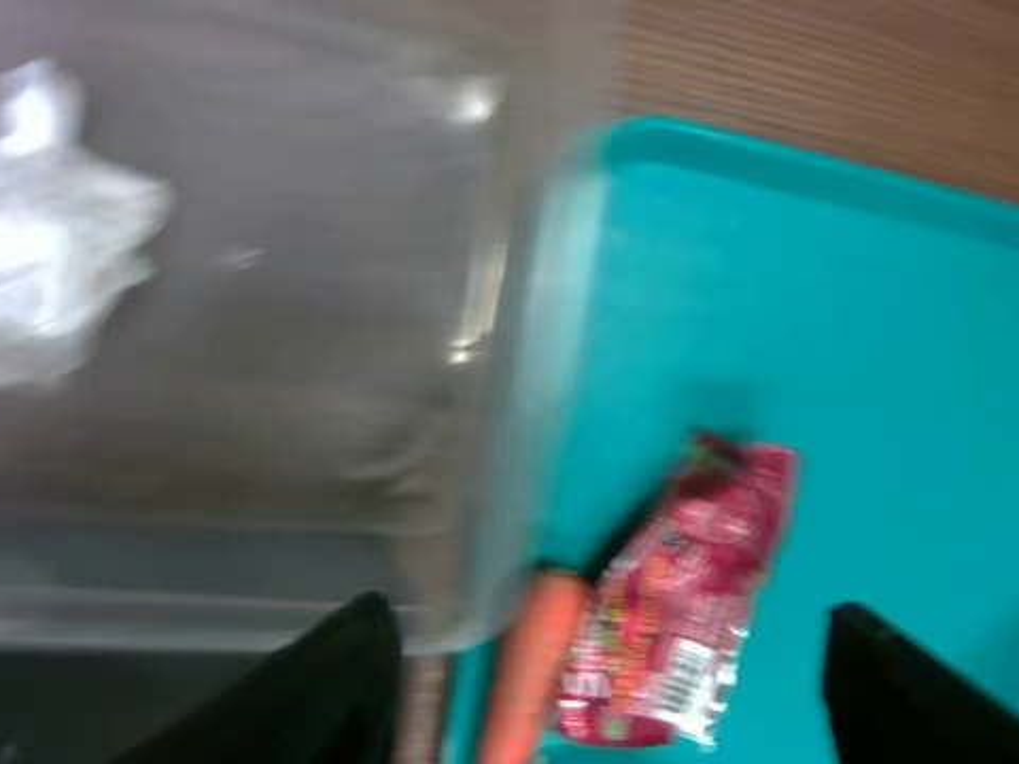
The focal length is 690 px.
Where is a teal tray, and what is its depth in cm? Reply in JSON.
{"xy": [803, 300], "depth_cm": 29.5}
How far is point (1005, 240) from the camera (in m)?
0.315
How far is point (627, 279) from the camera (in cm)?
27.5
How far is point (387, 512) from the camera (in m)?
0.261
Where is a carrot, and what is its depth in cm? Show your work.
Position in the image: (542, 633)
Edge pixels: (499, 658), (557, 679)
Apparent size = √((557 − 499)² + (679 − 658)²) = 62 px
Real size ≈ 2.3 cm
Depth = focal length × real size / apparent size = 690 × 2.3 / 62 = 25.6 cm
